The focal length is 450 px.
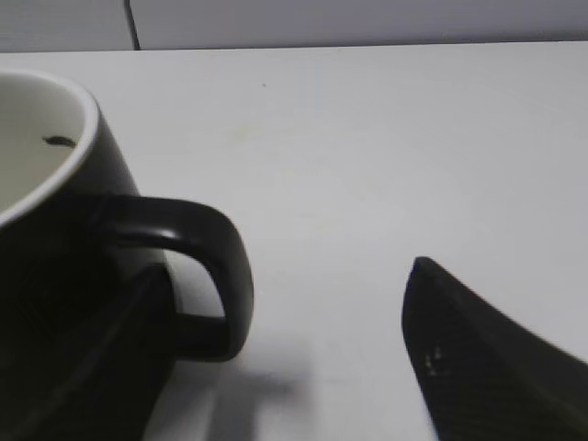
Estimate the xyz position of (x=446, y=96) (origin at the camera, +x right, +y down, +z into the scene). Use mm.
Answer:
(93, -67, 280)

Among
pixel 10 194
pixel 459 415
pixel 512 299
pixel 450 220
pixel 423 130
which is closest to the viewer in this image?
pixel 459 415

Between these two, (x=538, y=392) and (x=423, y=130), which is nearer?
(x=538, y=392)

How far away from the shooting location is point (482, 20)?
0.333 metres

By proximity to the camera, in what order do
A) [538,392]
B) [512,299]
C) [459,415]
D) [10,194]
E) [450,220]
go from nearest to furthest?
[538,392], [459,415], [10,194], [512,299], [450,220]

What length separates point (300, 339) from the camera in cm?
16.0

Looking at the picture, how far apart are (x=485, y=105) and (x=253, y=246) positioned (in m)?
0.172

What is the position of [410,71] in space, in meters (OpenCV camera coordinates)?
(0.077, -0.089, 0.304)

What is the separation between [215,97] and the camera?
28.2 centimetres

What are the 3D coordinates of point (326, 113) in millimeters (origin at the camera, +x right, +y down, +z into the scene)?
(18, -54, 268)

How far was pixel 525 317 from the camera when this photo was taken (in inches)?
6.53

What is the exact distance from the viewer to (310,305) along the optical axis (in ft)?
0.558

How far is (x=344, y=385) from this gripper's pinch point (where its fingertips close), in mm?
46

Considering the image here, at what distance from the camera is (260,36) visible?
33.7cm

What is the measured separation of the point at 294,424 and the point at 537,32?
334mm

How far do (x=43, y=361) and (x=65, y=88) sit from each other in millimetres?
79

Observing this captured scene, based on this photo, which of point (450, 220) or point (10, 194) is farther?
point (450, 220)

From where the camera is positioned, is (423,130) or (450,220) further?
(423,130)

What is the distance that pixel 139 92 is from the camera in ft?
0.947

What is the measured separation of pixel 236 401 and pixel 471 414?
8.2 cm

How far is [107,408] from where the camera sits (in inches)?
3.18

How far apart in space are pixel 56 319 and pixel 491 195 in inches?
7.36

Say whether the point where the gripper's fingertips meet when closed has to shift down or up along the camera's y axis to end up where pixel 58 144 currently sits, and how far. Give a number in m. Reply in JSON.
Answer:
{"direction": "up", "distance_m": 0.044}

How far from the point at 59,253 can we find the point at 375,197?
0.148 metres

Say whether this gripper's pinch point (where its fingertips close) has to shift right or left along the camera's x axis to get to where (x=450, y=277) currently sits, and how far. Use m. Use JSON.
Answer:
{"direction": "right", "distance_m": 0.038}

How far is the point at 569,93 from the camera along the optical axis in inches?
10.98

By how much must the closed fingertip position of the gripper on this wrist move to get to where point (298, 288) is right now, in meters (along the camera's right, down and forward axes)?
(0.002, 0.007, 0.055)
